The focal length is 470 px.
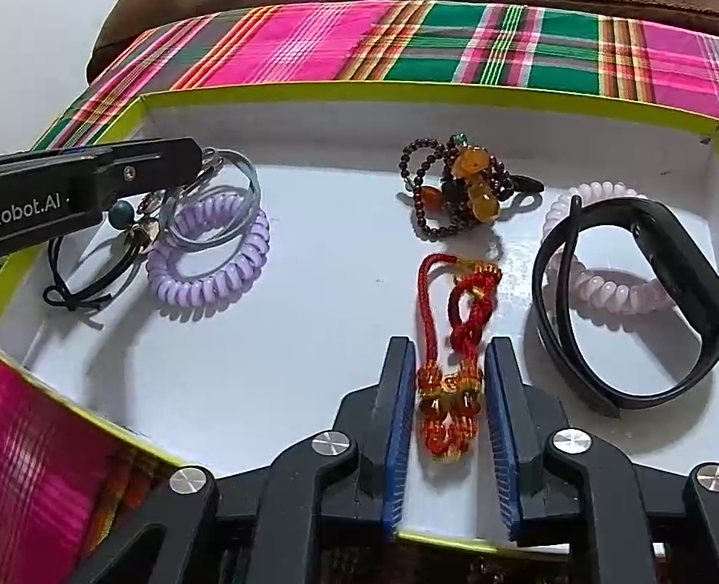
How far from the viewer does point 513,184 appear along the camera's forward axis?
0.524ft

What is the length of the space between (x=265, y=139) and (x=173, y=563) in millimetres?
191

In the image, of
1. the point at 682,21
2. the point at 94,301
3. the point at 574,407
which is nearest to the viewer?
the point at 574,407

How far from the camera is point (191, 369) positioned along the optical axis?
6.16 inches

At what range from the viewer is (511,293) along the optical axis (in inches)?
5.76

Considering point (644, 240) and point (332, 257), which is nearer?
point (644, 240)

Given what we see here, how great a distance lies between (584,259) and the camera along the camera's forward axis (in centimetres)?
14.5

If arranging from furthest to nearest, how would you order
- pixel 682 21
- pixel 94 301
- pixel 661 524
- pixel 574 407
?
pixel 682 21 → pixel 94 301 → pixel 574 407 → pixel 661 524

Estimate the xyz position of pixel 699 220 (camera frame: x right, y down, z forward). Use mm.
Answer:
(128, -25, 144)

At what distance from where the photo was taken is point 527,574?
9.5 centimetres

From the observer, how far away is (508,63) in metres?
0.221

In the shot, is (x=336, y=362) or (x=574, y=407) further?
(x=336, y=362)

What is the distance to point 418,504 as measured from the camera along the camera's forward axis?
0.388ft

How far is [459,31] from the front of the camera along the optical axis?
251 millimetres

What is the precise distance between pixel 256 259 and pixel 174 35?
0.942ft

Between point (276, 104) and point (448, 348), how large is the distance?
13.3cm

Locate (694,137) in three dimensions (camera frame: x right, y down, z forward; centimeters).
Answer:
(12.5, -5.7, 13.8)

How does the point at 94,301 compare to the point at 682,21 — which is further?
the point at 682,21

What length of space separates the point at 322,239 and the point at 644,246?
11.3 cm

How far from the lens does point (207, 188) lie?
0.676 ft

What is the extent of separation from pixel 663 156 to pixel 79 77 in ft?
5.343

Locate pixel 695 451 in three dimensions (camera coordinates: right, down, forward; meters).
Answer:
(0.092, 0.050, 0.104)

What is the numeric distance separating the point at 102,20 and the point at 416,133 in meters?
1.603
